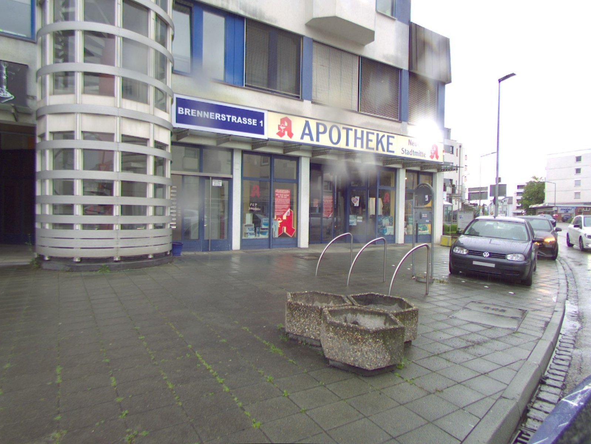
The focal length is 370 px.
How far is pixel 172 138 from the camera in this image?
32.7 ft

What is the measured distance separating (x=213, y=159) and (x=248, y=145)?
1773 mm

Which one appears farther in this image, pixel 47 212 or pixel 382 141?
pixel 382 141

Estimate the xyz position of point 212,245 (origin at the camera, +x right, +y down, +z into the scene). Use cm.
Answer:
(-251, 68, 1090)

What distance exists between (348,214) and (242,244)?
8091 millimetres

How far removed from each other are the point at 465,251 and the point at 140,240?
7260 mm

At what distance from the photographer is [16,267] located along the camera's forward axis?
24.3 feet

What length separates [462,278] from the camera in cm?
843

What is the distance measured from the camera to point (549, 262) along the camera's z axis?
40.2 feet

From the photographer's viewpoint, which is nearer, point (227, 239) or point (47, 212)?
point (47, 212)

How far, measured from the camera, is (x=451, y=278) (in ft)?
26.2

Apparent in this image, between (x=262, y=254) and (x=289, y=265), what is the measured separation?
192 centimetres

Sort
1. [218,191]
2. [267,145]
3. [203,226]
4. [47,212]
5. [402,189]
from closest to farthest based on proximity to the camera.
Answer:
[47,212] → [203,226] → [267,145] → [218,191] → [402,189]

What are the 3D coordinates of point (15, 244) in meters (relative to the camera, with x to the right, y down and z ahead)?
(-9.25, 0.71, 11.73)

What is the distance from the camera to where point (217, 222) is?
41.2ft

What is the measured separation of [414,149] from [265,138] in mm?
7437

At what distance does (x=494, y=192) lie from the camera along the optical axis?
64.4ft

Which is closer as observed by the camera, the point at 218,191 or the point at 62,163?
the point at 62,163

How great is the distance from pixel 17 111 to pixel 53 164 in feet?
4.20

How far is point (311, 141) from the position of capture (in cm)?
1241

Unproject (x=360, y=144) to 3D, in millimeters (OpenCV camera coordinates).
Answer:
(2399, -2757, 13658)

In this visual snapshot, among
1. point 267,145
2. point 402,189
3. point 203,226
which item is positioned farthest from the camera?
point 402,189

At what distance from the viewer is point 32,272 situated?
6767mm
